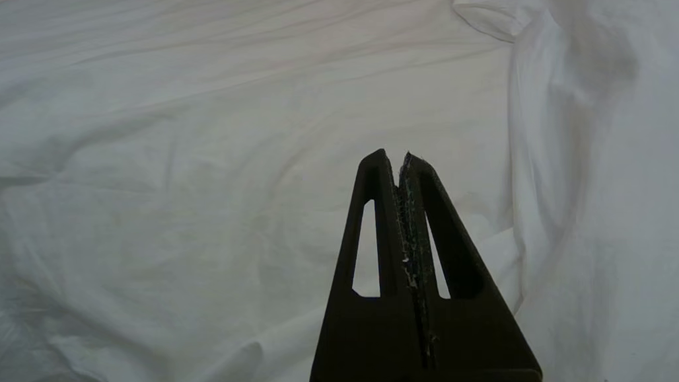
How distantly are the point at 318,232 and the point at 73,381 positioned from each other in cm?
29.7

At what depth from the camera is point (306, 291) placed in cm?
36.6

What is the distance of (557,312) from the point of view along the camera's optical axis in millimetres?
296

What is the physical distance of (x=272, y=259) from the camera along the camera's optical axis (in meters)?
0.375

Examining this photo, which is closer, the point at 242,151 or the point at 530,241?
the point at 530,241

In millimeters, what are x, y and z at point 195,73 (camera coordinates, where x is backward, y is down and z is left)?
(-457, -125, 151)

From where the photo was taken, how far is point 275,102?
0.422 metres

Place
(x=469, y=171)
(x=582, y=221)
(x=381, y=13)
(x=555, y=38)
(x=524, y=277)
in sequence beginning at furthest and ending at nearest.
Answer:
(x=381, y=13)
(x=555, y=38)
(x=469, y=171)
(x=524, y=277)
(x=582, y=221)

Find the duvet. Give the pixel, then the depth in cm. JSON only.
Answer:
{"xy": [207, 147], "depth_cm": 40.2}

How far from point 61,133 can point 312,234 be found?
0.846ft

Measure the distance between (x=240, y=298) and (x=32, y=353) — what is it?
0.260m

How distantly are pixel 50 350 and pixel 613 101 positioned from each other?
1.877ft

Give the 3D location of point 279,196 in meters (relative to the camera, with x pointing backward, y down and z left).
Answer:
(-0.383, 0.005, 0.053)

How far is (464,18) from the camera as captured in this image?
59.6 cm

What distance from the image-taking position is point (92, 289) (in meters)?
0.397

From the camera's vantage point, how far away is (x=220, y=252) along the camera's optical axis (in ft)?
1.249

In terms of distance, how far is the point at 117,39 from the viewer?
584 mm

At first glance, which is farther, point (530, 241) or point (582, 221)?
point (530, 241)
